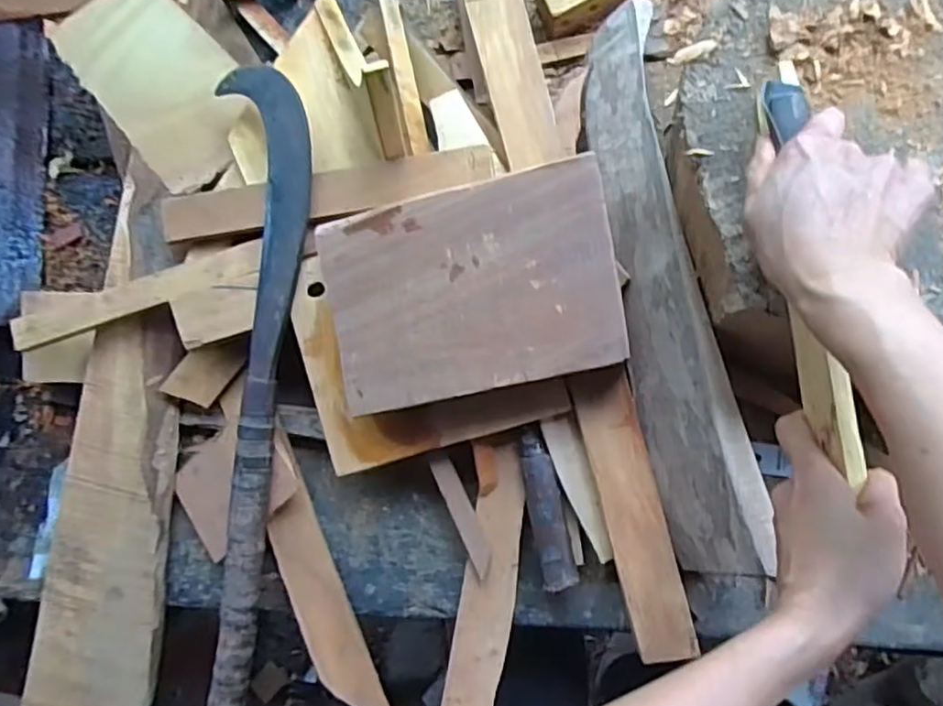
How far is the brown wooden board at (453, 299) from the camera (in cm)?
50.3
